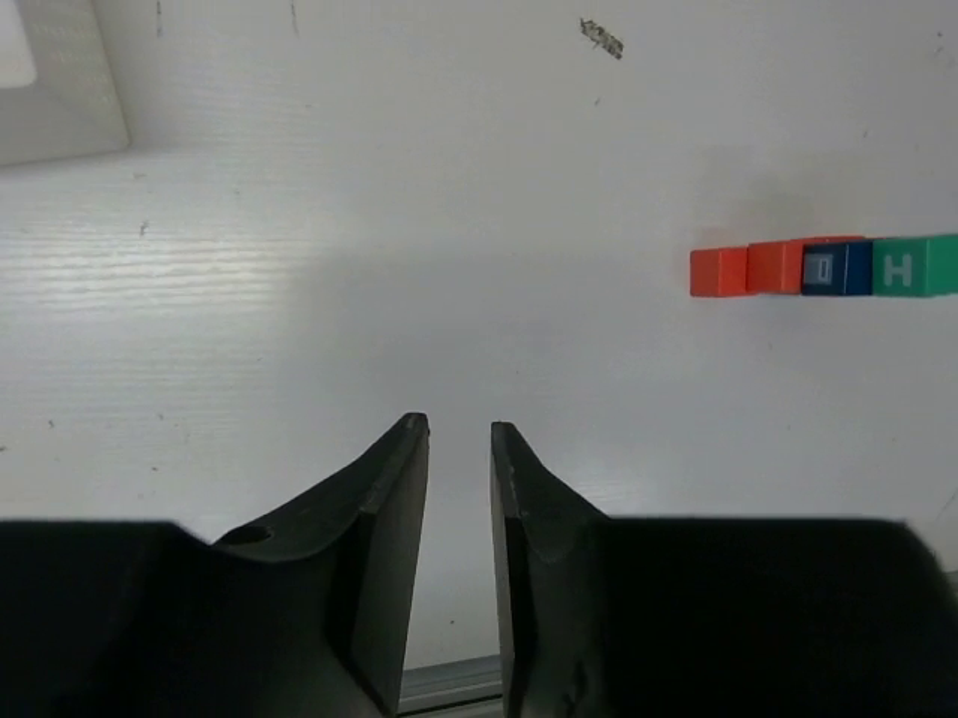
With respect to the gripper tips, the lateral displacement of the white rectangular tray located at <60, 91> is 149 mm left.
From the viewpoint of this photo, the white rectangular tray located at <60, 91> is 214 mm away.
